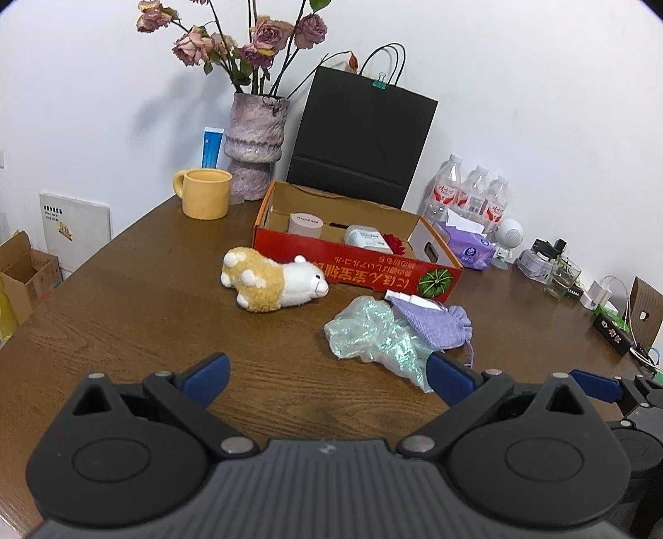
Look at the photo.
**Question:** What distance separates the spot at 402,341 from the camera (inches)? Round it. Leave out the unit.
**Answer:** 13

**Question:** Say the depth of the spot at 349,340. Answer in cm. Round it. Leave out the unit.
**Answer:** 32

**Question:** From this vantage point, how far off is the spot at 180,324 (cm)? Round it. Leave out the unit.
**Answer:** 32

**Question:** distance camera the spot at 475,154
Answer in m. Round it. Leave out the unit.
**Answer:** 0.67

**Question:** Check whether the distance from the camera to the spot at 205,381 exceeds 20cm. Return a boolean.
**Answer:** False

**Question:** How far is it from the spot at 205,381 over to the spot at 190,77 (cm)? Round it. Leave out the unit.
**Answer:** 80

